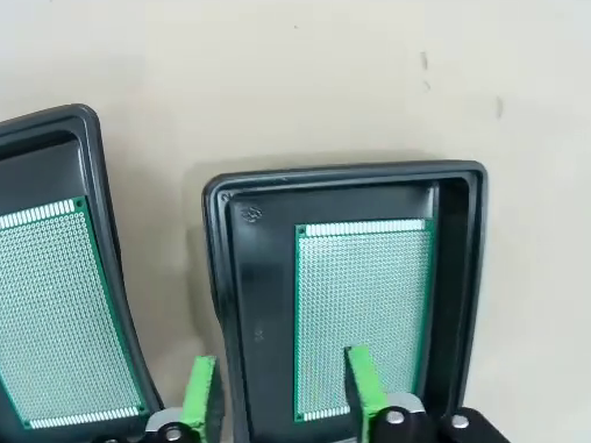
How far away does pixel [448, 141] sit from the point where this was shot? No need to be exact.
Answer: around 22 cm
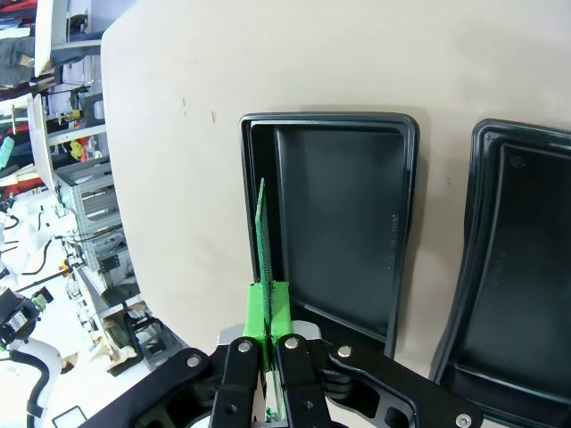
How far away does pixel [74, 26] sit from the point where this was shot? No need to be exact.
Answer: around 261 cm
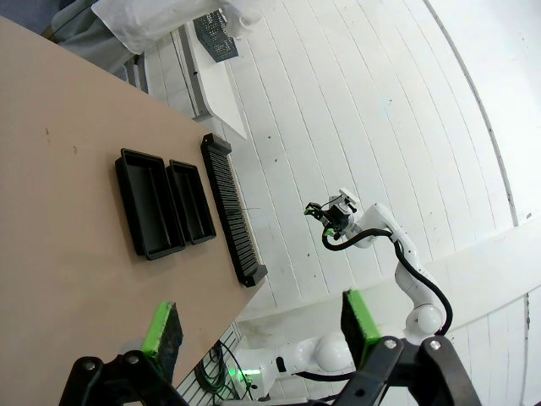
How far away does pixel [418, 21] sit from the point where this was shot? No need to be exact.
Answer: around 189 cm
